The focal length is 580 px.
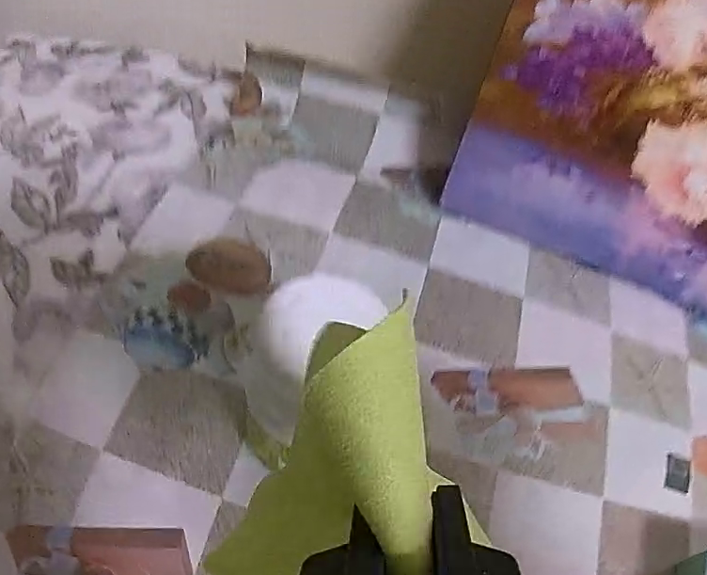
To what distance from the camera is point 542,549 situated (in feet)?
0.882

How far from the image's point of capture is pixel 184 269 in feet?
1.128

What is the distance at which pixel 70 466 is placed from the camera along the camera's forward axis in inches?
10.12

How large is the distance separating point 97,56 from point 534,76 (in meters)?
0.392

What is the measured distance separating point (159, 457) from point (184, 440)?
16 mm

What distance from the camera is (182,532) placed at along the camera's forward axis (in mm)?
249

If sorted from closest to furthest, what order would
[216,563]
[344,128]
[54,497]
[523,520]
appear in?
[216,563], [54,497], [523,520], [344,128]

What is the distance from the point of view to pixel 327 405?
101 mm

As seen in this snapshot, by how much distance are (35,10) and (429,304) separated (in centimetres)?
51.0

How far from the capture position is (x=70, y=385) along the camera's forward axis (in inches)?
11.19

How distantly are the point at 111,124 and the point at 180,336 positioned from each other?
212 mm

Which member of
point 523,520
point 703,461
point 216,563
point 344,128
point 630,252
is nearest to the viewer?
point 216,563

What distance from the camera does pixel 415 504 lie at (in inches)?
3.90

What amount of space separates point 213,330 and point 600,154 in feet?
0.893

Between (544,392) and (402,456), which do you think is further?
(544,392)

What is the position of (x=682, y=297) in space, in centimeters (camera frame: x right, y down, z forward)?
(25.2, 0.3, 39.4)

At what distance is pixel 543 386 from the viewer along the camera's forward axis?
332 millimetres

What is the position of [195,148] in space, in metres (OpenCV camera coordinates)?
(-0.119, -0.105, 0.413)

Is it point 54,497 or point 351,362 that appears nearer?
point 351,362

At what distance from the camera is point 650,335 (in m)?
0.374

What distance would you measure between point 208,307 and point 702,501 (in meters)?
0.329

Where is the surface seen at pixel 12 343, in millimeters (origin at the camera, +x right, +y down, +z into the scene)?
(-199, 26, 293)

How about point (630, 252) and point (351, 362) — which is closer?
point (351, 362)
